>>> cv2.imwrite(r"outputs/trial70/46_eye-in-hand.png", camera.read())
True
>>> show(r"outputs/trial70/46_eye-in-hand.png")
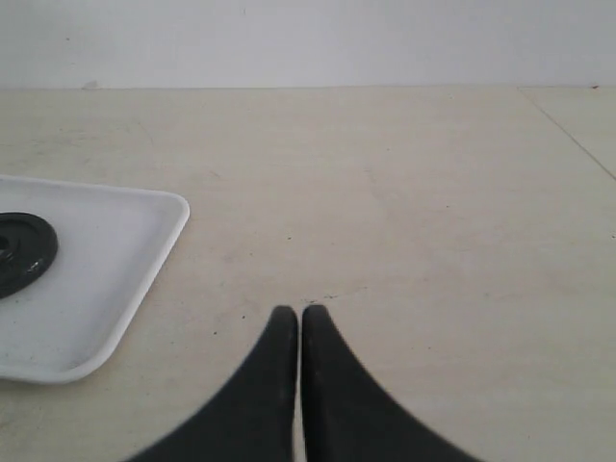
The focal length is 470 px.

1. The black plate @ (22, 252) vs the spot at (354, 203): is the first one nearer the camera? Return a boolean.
True
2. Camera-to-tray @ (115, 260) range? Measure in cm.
37.0 cm.
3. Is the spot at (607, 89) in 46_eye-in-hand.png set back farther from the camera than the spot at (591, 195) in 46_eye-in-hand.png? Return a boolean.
True
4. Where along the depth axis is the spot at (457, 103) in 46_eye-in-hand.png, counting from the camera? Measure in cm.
62.0 cm.
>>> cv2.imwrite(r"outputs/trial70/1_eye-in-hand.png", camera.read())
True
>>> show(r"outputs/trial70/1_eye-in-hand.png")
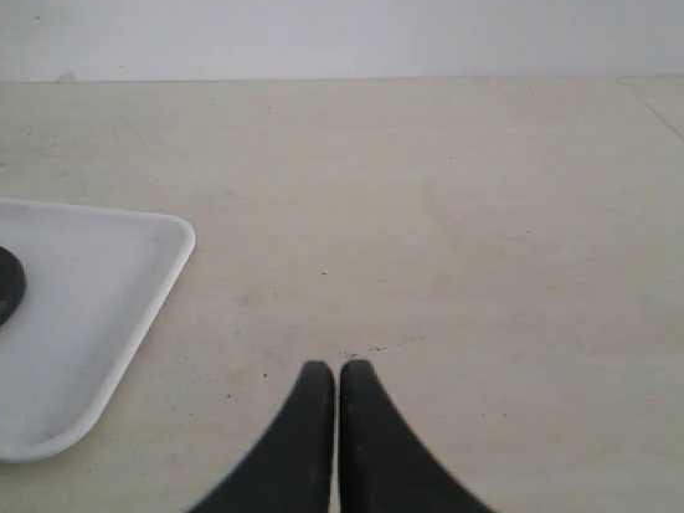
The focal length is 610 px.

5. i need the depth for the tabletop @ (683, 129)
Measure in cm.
56.3 cm.
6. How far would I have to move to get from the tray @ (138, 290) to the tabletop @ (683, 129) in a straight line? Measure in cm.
49.6 cm.
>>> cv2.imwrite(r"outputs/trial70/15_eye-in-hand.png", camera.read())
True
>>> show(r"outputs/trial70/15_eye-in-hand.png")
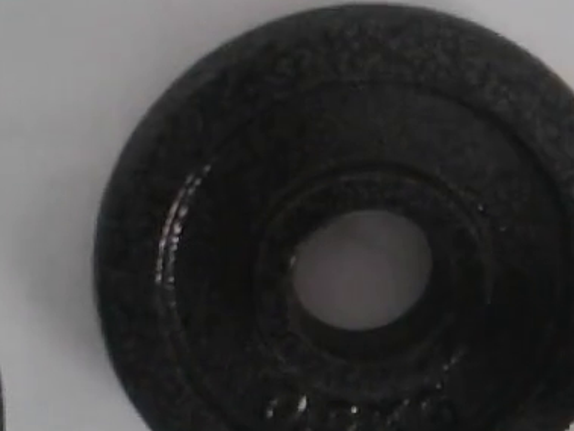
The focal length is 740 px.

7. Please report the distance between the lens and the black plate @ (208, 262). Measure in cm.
12.0 cm.
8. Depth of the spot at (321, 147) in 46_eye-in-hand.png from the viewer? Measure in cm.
52.0 cm.
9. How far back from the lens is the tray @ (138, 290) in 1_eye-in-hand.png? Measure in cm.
38.1 cm.
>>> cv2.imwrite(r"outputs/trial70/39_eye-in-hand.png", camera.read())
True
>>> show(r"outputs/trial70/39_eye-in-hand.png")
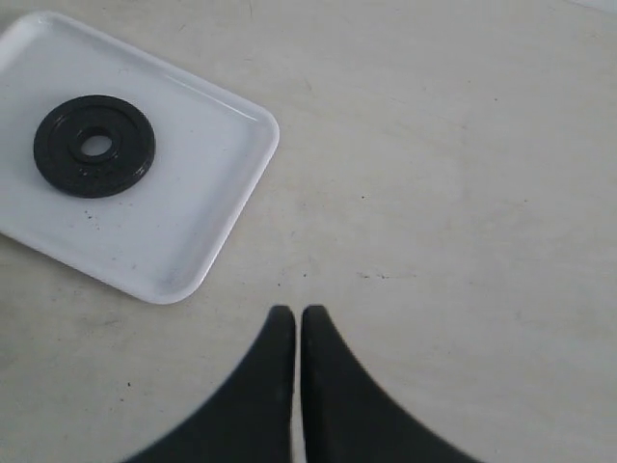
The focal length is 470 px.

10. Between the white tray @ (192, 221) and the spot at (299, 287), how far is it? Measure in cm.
10.1 cm.
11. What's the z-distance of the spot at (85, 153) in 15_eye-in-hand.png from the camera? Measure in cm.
12.9 cm.
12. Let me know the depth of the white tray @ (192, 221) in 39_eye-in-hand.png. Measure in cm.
38.3 cm.
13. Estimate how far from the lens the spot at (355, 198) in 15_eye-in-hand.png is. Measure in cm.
11.9 cm.
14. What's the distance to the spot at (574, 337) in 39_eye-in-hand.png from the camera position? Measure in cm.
39.3 cm.
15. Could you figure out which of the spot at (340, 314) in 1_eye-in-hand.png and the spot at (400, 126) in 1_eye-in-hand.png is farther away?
The spot at (400, 126) in 1_eye-in-hand.png.
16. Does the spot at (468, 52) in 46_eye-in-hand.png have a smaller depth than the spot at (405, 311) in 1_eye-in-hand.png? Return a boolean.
False
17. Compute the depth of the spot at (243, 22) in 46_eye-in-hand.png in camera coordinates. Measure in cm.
59.9 cm.
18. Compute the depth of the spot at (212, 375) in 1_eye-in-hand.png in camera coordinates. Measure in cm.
33.0 cm.
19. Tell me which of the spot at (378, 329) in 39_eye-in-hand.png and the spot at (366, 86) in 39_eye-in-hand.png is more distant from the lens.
The spot at (366, 86) in 39_eye-in-hand.png.
